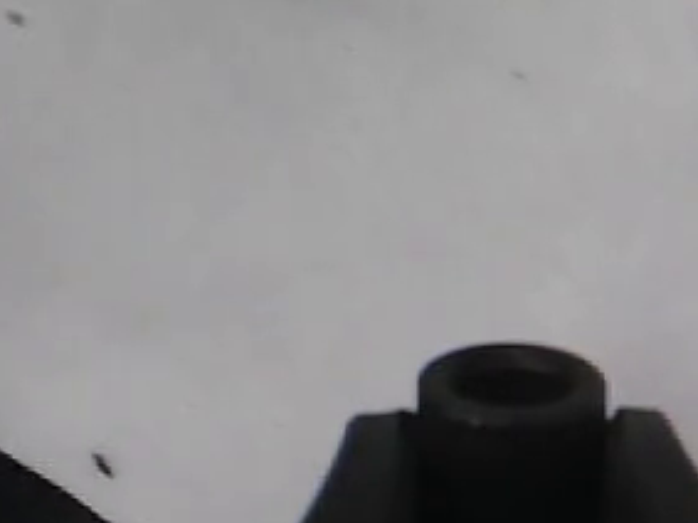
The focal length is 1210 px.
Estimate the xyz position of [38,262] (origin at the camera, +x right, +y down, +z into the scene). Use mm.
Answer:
(-100, -1, 412)

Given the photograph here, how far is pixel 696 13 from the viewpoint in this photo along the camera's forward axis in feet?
1.046

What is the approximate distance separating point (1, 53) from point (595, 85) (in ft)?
0.689

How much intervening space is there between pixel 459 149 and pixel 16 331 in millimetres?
162

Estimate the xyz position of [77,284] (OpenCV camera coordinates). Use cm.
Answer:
(-8.6, 0.7, 40.5)

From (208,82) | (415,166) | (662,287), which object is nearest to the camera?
(662,287)

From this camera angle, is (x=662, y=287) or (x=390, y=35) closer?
(x=662, y=287)

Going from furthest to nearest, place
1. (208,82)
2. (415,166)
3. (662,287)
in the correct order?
1. (208,82)
2. (415,166)
3. (662,287)

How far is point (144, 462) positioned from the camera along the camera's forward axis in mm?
389

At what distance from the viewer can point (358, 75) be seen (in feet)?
1.195

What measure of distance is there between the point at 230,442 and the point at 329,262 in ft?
0.200

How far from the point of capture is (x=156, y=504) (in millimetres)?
385

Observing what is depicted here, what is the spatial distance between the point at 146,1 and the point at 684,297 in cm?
20.0

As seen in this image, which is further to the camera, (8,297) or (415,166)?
(8,297)

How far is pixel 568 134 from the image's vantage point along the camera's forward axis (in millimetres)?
333

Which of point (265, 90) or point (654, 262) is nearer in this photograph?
point (654, 262)

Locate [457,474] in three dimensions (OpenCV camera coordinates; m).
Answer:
(0.009, 0.018, 0.106)

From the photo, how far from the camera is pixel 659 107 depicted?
0.322 m

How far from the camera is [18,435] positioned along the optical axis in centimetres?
41.1

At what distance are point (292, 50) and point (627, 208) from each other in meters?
0.118

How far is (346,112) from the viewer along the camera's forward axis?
0.365m

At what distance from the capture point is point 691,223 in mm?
317

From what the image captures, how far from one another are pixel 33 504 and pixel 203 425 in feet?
0.214
